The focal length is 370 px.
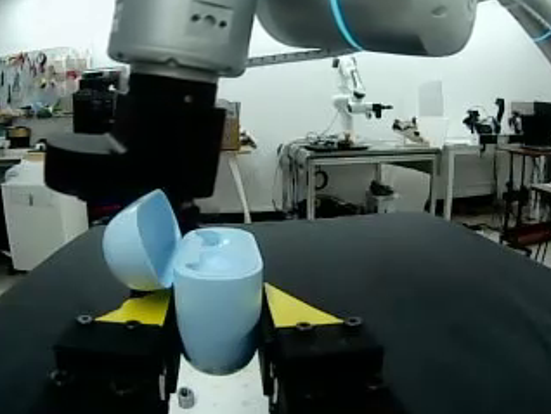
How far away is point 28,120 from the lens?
274.3 cm

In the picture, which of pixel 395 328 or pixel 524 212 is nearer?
pixel 395 328

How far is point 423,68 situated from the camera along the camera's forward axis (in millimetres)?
3093

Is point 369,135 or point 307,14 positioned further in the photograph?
point 369,135

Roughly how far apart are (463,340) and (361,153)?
204.6cm

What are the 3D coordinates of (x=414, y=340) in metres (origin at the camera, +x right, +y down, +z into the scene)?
(0.131, 0.126, 0.307)

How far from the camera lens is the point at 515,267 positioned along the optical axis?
1.386 ft

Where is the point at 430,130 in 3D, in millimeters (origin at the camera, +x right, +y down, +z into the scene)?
(1207, -541, 2598)

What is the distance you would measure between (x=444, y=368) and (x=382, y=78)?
3189 millimetres

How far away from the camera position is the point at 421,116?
272.1 cm

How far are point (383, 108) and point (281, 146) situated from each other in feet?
3.064

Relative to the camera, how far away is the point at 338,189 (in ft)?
10.645

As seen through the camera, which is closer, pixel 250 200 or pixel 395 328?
pixel 395 328

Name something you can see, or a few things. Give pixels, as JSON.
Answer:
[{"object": "lid-up earbud case", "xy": [203, 276]}]

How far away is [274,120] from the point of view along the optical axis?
305.2 centimetres

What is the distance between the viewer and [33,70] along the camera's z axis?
2668 millimetres

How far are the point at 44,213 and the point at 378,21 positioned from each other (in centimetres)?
220.9

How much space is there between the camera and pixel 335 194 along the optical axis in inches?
127.70
